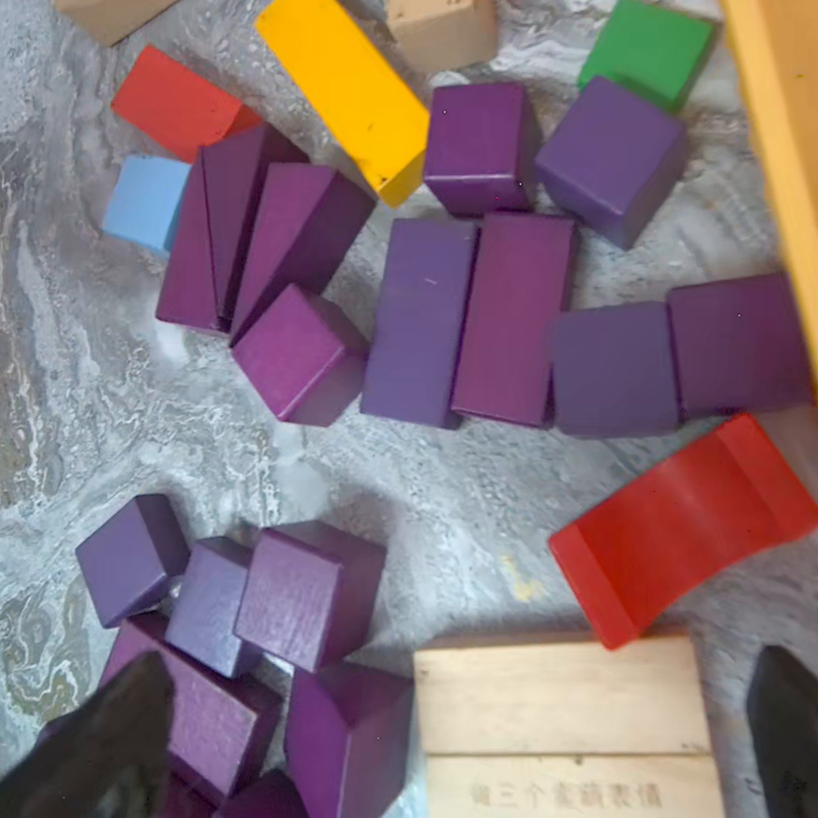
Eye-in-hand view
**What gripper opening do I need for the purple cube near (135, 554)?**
3.5 cm

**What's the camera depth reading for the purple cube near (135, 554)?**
21.2 cm

